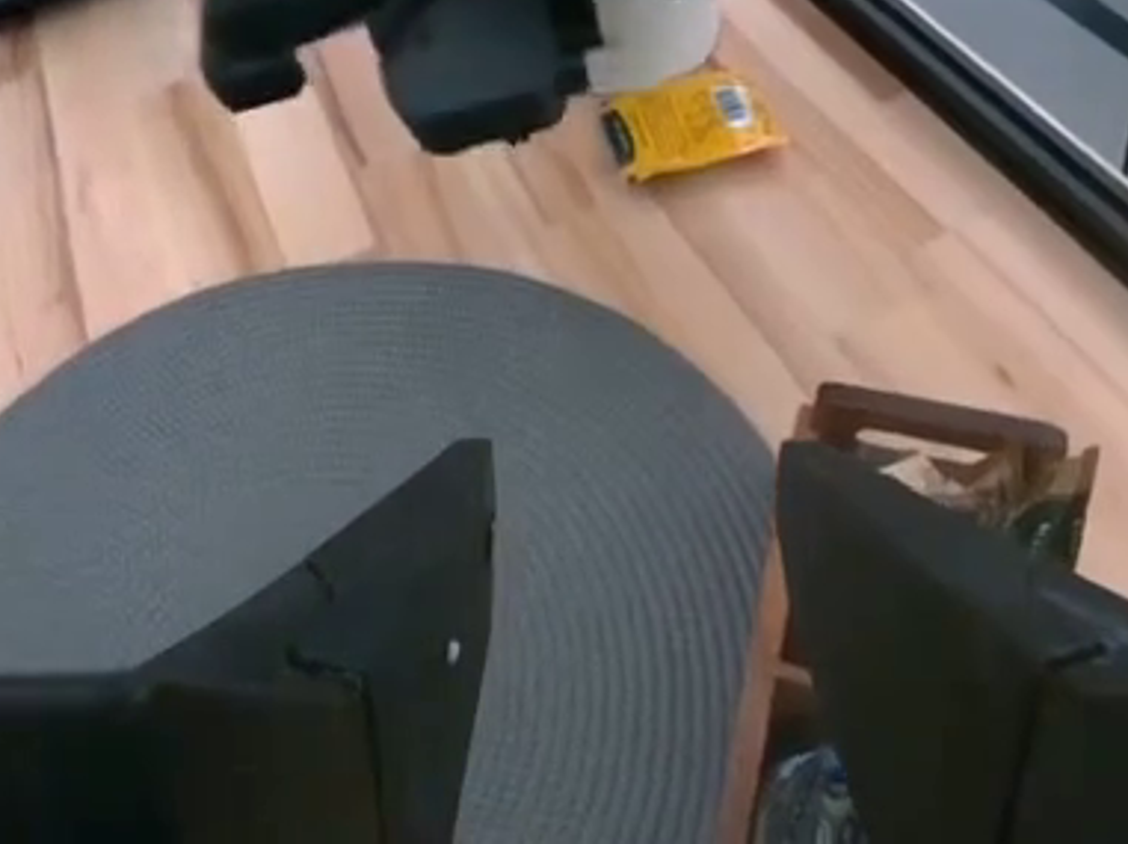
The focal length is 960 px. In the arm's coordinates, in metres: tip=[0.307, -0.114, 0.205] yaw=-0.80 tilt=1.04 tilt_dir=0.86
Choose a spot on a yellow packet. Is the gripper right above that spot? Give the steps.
Yellow packet: at (691, 122)
Going straight down, the gripper lands at: (702, 842)
Offset right in the picture ≈ 0.021 m
Offset up in the picture ≈ 0.290 m
Picture right, in the arm's axes = (cos(yaw), sin(yaw)) = (cos(-0.80), sin(-0.80)) = (0.697, -0.717)
Picture up, in the arm's axes = (-sin(yaw), cos(yaw)) = (0.717, 0.697)
Move = offset right × picture right + offset up × picture up = 0.021 × (0.697, -0.717) + 0.290 × (0.717, 0.697) = (0.223, 0.187) m
Target = tip + move = (0.307, -0.114) + (0.223, 0.187) = (0.530, 0.073) m
Length of the move = √(0.223² + 0.187²) = 0.291 m
Lined up (within 0.02 m)? 0.291 ≥ 0.02, so no
